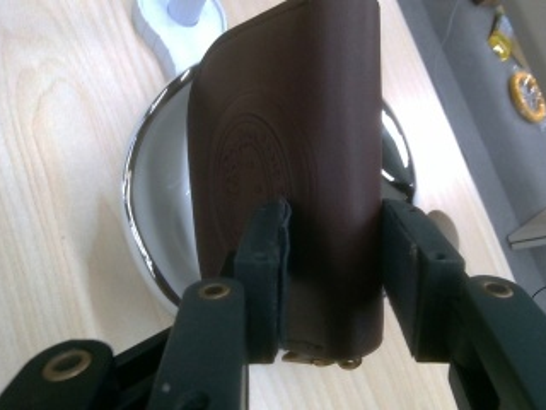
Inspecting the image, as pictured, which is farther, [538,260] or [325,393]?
[538,260]

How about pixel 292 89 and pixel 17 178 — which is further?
pixel 17 178

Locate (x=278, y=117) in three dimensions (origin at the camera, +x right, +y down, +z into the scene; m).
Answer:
(0.002, -0.024, 0.100)

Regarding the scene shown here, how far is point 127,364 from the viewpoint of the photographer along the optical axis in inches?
2.55

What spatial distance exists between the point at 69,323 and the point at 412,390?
0.241m

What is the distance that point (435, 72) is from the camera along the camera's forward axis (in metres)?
1.391

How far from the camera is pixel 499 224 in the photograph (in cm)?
137.6

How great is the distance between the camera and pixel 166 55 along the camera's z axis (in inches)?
9.35

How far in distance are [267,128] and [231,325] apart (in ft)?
0.207

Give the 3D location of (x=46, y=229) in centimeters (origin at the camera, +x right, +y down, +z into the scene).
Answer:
(-11.2, 1.2, 19.3)

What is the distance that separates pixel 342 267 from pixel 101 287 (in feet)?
0.497

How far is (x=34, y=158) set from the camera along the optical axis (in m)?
0.197

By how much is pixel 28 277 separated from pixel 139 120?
10.2cm

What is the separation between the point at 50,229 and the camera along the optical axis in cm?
19.3

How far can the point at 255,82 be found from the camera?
0.111 m

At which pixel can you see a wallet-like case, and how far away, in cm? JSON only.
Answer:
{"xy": [294, 161], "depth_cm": 9.7}

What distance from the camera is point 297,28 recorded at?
9.1 cm

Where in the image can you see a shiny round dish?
(147, 212)

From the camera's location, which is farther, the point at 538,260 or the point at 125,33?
the point at 538,260
